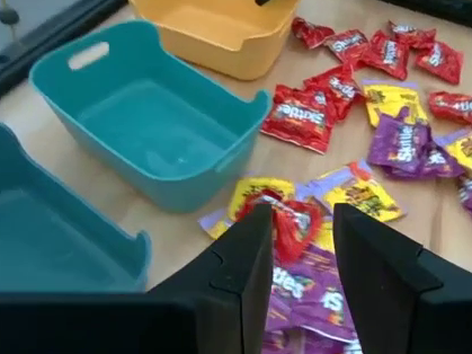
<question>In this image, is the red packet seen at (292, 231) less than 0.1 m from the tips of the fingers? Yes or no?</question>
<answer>No</answer>
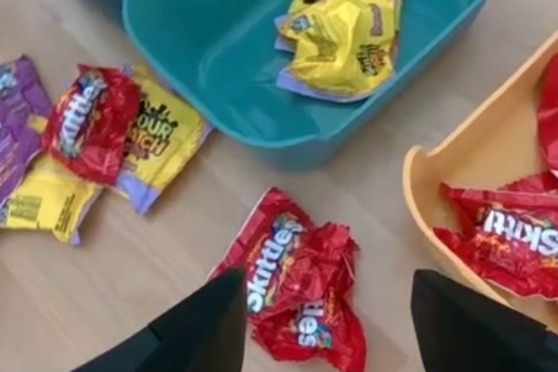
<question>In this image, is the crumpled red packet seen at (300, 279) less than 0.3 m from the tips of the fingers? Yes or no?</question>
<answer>Yes</answer>
